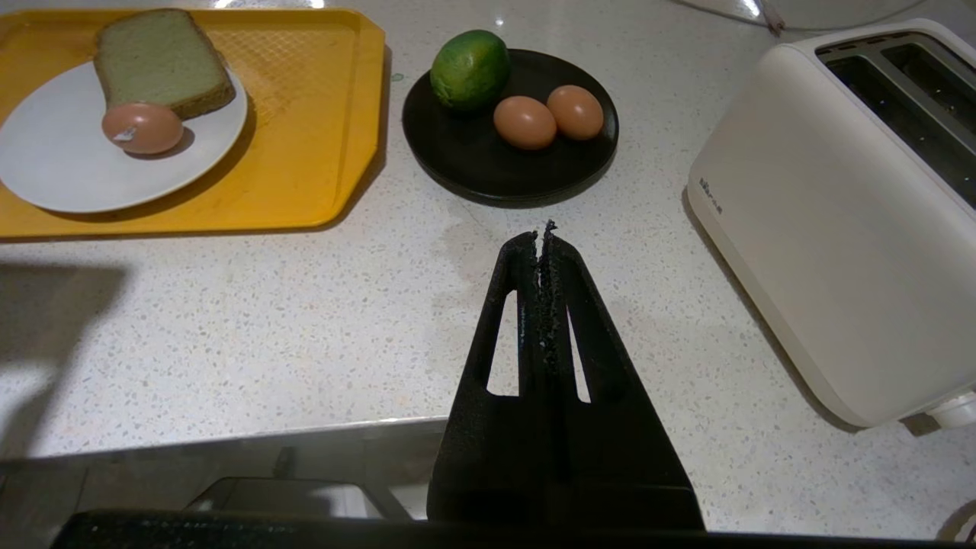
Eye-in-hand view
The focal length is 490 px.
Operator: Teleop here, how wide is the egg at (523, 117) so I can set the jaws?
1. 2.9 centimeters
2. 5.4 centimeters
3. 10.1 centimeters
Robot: 2
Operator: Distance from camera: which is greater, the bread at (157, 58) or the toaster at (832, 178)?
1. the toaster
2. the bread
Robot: 2
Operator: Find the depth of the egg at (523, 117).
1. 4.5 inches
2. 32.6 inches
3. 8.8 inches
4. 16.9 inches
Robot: 4
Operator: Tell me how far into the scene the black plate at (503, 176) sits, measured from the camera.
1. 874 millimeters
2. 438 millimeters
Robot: 2
